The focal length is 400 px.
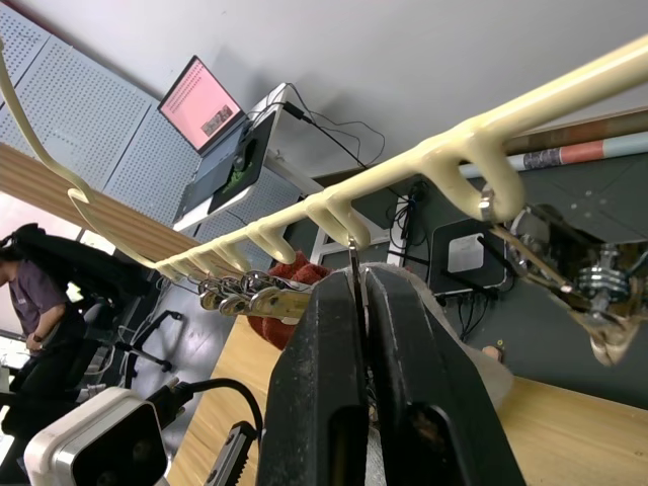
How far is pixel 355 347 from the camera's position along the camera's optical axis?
0.216 feet

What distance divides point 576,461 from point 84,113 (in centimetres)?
179.9

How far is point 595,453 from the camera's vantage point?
265 millimetres

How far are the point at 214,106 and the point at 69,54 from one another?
702 mm

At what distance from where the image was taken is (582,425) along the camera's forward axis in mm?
276

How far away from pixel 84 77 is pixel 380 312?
1.847m

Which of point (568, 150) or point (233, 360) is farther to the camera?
point (568, 150)

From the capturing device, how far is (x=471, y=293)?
43.80 inches

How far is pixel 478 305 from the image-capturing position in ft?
3.578

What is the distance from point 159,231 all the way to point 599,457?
1.583 feet

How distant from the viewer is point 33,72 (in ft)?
4.674

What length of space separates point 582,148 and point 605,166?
0.079 meters

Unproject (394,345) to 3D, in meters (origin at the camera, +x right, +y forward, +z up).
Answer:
(0.012, 0.066, -0.018)

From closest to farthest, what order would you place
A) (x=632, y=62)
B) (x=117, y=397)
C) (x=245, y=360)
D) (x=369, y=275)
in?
(x=632, y=62), (x=369, y=275), (x=117, y=397), (x=245, y=360)

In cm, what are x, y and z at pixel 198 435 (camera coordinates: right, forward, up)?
(-20.4, 63.2, -31.4)

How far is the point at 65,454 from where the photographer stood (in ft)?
0.517

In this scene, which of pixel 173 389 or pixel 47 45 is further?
pixel 47 45

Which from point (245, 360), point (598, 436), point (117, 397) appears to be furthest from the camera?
point (245, 360)

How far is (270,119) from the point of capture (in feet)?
3.609

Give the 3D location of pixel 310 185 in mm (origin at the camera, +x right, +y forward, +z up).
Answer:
(-47, 1231, 171)

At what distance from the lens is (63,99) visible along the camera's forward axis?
1.483 meters

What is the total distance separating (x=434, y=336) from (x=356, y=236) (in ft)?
0.132

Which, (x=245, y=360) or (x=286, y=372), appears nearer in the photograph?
(x=286, y=372)
